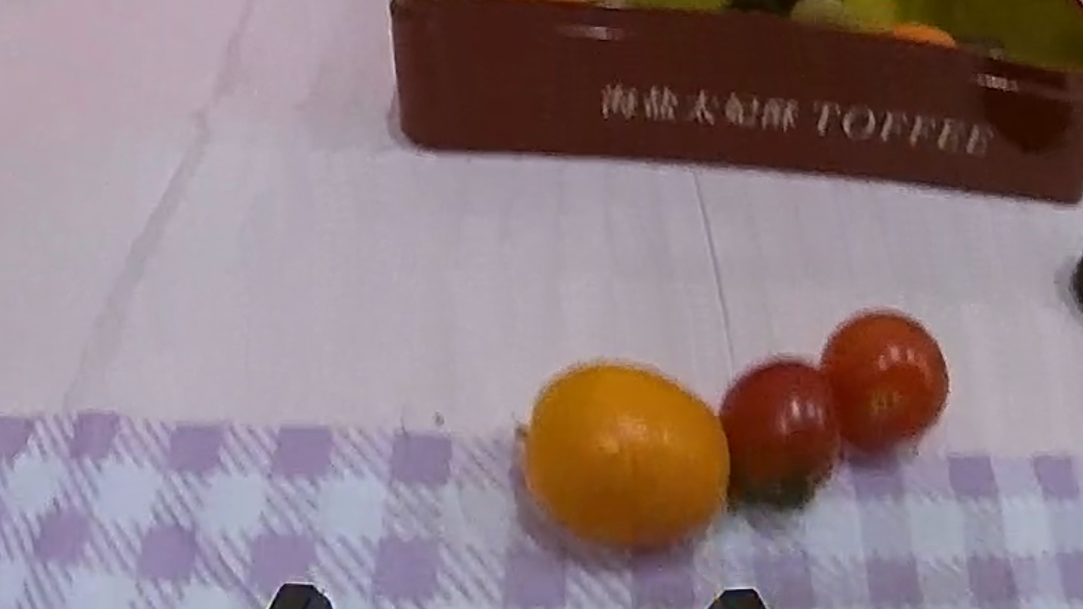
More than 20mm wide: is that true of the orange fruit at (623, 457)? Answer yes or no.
yes
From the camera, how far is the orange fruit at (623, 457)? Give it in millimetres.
156mm
